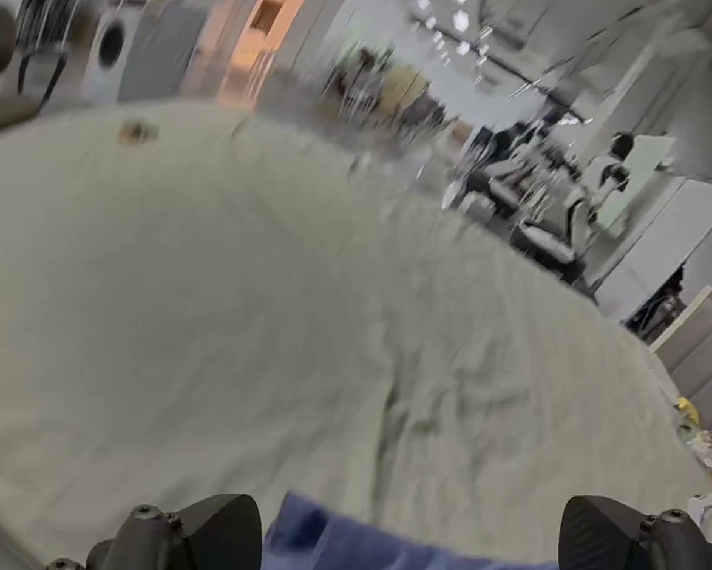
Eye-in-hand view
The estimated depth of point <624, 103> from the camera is 424 centimeters.
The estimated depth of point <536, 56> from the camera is 581 centimeters.
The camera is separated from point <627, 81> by 418 centimeters.
